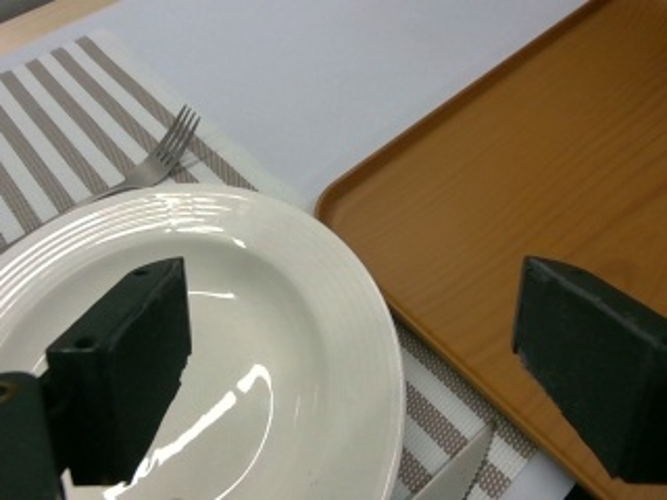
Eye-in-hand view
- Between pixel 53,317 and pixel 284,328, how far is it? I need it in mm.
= 114
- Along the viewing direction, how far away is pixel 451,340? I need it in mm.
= 223
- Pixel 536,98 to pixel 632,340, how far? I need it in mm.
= 293
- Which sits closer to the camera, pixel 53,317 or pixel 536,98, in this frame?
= pixel 53,317
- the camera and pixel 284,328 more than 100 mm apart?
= Yep
